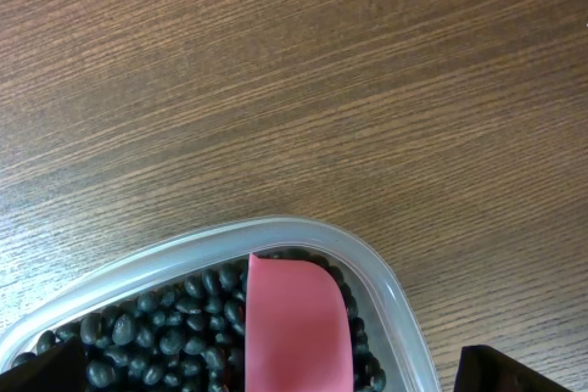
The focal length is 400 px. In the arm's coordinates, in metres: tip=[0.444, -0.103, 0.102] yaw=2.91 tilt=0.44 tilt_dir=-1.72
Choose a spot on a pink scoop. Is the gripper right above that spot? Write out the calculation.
Pink scoop: at (298, 341)
Going straight down, the gripper lands at: (281, 324)
Offset right in the image ≈ 0.006 m
Offset up in the image ≈ -0.006 m
Image right, in the arm's axes = (cos(yaw), sin(yaw)) = (cos(2.91), sin(2.91)) = (-0.973, 0.230)
Image up, in the arm's axes = (-sin(yaw), cos(yaw)) = (-0.230, -0.973)
Move = offset right × image right + offset up × image up = 0.006 × (-0.973, 0.230) + (-0.006) × (-0.230, -0.973) = (-0.004, 0.007) m
Target = tip + move = (0.444, -0.103) + (-0.004, 0.007) = (0.440, -0.096) m
Distance to move = √((-0.004)² + 0.007²) = 0.008 m
Lined up (within 0.02 m)? 0.008 < 0.02, so yes
